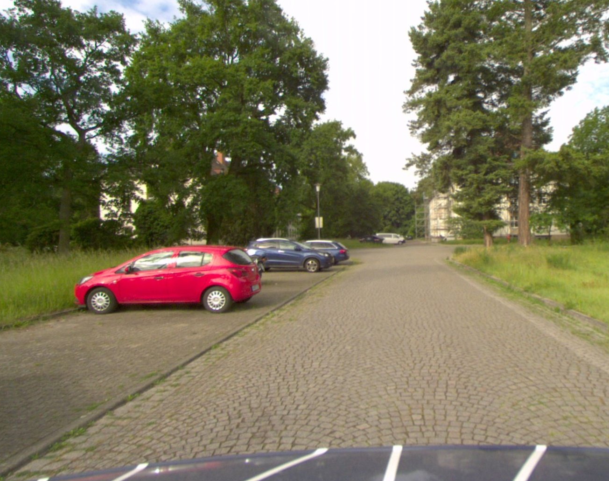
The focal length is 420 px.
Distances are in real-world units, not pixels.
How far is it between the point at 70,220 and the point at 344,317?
28725 mm

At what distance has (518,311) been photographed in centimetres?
844

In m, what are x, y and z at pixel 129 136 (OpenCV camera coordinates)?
(-13.21, -8.36, 37.88)

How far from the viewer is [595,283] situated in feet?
31.1

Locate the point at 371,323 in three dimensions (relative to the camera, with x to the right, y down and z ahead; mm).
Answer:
(1336, 1567, 7974)

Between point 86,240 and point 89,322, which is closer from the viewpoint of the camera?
point 89,322

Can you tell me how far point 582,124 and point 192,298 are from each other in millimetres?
57451

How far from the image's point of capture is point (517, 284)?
11.6m

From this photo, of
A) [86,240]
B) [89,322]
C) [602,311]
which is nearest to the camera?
[602,311]

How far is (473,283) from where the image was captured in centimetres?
1365

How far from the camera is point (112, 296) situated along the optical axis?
33.8ft

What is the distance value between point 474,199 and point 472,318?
77.8 ft

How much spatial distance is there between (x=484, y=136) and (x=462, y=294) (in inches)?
846

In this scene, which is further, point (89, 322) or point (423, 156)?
point (423, 156)

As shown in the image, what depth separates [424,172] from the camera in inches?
1404

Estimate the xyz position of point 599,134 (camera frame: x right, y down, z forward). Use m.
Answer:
(35.08, -12.70, 43.99)

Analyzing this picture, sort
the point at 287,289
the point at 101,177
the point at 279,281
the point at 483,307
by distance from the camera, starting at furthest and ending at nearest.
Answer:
the point at 101,177
the point at 279,281
the point at 287,289
the point at 483,307

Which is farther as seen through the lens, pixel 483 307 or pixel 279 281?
pixel 279 281

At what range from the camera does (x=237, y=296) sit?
980 cm

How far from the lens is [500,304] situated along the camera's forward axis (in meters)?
9.32

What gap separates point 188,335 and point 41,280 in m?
4.79

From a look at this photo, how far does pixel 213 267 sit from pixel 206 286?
1.41 feet

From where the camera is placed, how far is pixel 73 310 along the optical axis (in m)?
10.7
